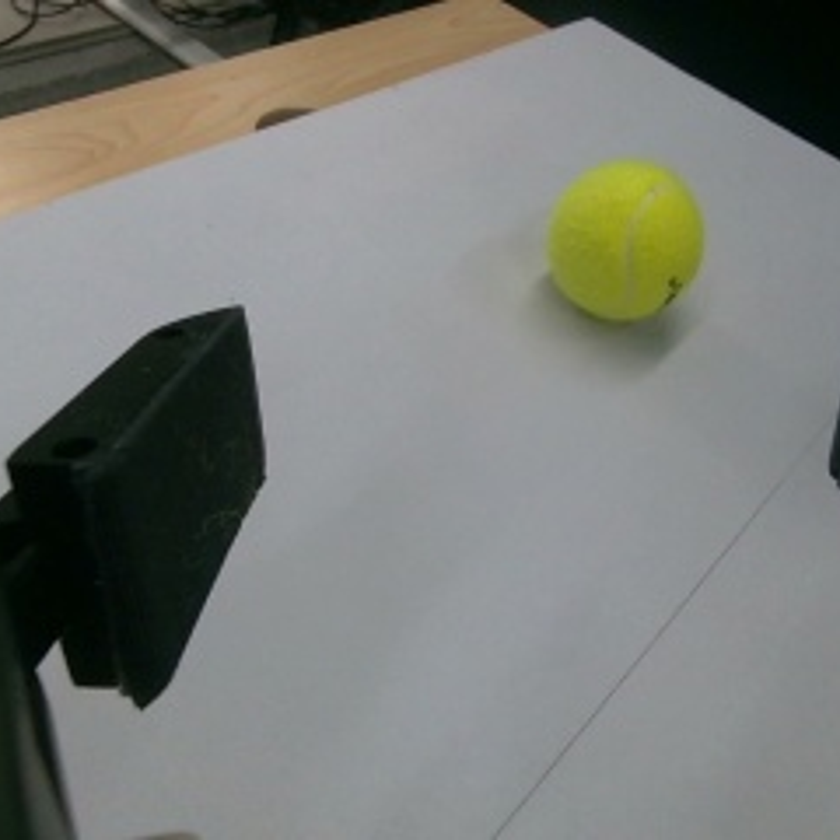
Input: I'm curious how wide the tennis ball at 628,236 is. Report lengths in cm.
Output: 6.1
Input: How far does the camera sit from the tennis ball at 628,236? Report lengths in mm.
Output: 297
